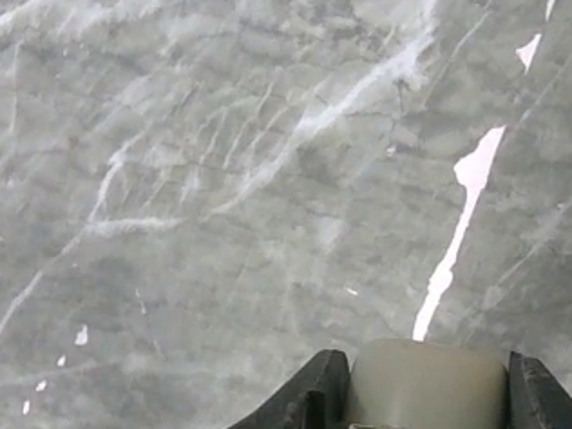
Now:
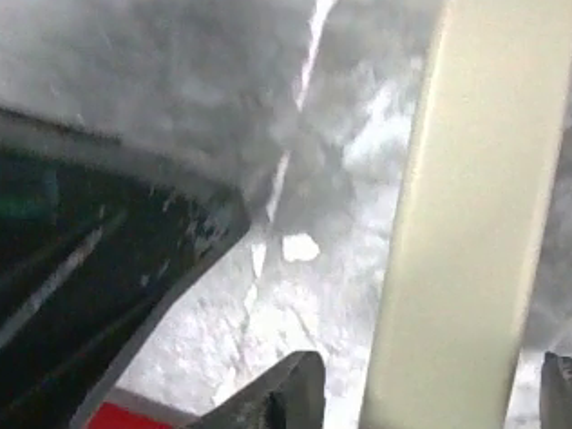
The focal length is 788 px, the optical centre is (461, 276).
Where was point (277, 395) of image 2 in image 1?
on the gripper
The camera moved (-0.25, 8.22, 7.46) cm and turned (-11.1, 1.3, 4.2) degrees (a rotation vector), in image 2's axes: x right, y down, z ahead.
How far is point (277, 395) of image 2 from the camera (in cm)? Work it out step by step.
Same point in image 1: it moves with the camera, so can't triangulate
Estimated depth ~ 12.3 cm
